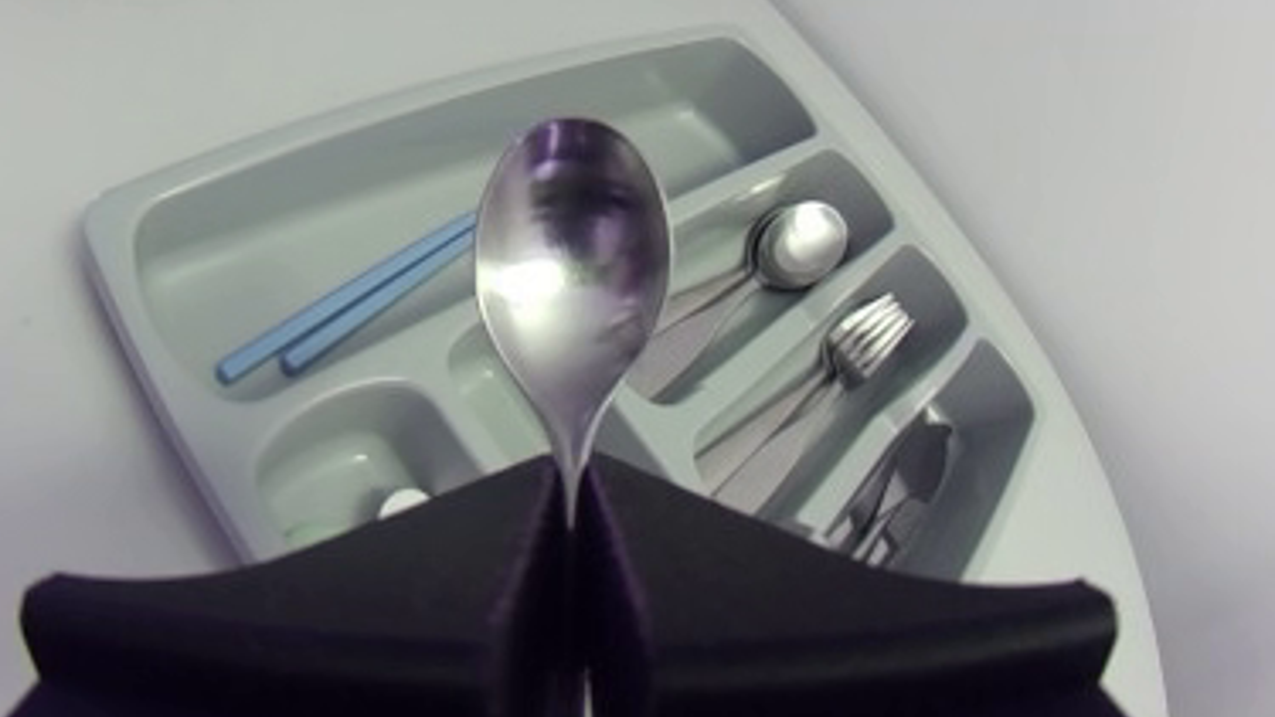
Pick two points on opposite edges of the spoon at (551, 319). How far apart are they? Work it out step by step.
Real size ≈ 2.3 cm
Endpoints: (484, 319), (654, 319)
Size in pixels = 654 − 484 = 170 px
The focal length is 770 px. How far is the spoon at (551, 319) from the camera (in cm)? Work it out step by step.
Distance = focal length × real size ÷ size in pixels = 770 × 2.3 ÷ 170 = 10.4 cm
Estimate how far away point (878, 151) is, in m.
0.574
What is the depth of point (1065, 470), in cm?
46.1
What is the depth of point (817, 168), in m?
0.397
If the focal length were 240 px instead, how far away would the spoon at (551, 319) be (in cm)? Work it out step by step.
Distance = focal length × real size ÷ size in pixels = 240 × 2.3 ÷ 170 = 3.2 cm
